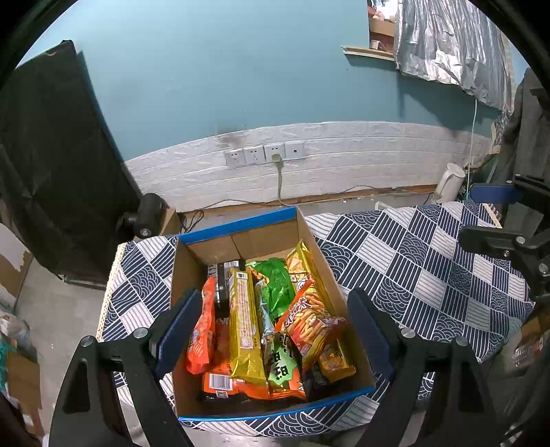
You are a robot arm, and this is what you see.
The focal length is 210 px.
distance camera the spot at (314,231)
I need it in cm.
45.3 cm
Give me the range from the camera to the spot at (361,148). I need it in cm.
83.5 cm
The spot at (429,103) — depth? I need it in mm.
622 mm
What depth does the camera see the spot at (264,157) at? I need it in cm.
86.6 cm
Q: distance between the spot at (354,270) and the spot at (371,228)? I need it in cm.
12.0 cm
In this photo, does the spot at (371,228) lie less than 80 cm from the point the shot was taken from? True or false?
true
